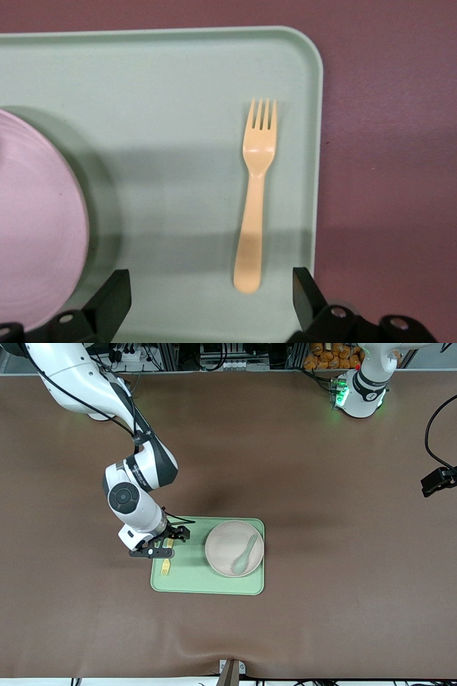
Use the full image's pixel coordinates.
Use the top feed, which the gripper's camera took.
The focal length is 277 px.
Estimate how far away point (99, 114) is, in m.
0.229
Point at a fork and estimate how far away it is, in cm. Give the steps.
Pixel: (255, 196)
Endpoints: (242, 292), (264, 102)
Span in pixels = √((264 - 242)² + (292 - 102)²) = 191 px
Actual span ≈ 15.7 cm
Distance = focal length · actual span / span in pixels = 277 · 15.7 / 191 = 22.8 cm
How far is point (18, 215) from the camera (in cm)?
24.4
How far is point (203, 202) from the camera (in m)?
0.231
